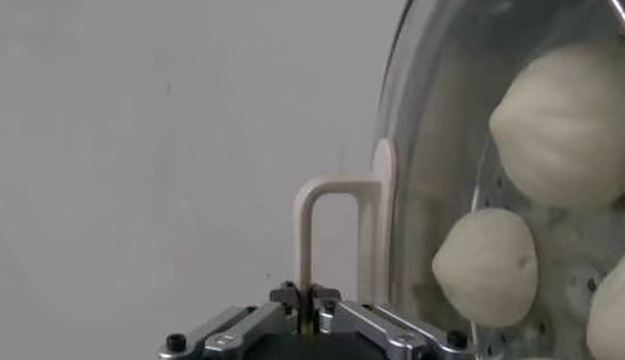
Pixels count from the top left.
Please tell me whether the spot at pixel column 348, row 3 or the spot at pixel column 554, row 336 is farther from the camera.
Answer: spot at pixel column 348, row 3
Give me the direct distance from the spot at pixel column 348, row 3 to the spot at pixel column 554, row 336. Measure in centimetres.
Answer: 42.9
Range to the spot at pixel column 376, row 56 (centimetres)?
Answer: 53.3
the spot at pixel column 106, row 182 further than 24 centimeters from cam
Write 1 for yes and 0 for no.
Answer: 1
